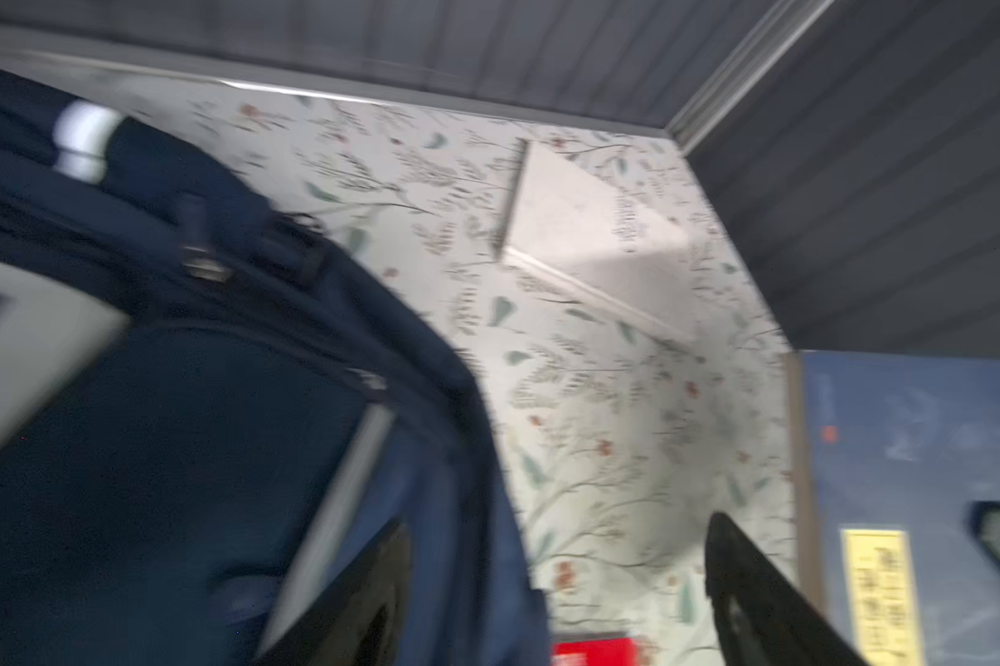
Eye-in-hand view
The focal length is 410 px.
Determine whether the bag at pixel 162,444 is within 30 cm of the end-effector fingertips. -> yep
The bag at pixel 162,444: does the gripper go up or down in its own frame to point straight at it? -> down
